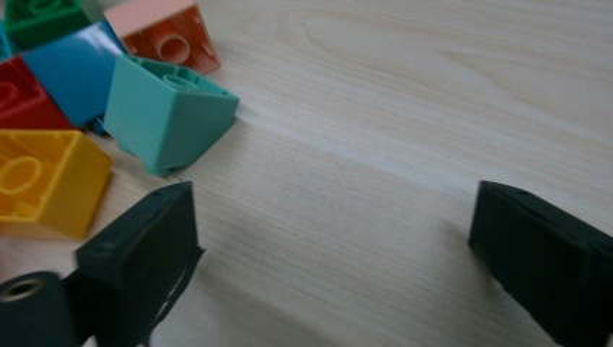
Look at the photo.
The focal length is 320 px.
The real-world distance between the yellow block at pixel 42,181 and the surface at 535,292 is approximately 13.7 cm.
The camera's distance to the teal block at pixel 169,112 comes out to 10.0 cm.
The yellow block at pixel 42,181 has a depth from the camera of 9.8 cm.
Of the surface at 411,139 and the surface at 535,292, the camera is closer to the surface at 535,292.
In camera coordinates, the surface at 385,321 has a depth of 9.2 cm.
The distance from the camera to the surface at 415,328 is 9.0 cm.
